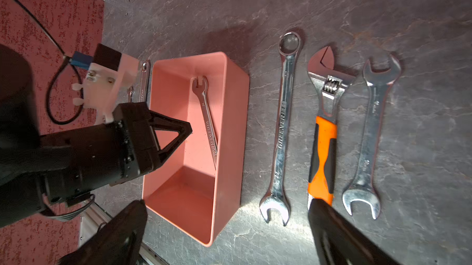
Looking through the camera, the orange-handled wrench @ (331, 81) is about 0.221 metres away.
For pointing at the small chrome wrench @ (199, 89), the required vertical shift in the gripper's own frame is down.
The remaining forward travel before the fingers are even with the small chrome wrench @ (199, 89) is 0.270 metres.
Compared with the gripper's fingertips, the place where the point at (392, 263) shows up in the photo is lower.
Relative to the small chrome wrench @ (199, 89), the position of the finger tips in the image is lower.
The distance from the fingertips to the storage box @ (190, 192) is 0.279 metres.
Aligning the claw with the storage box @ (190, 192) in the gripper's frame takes 0.070 metres left and 0.202 metres down.
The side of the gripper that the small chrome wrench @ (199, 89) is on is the left.
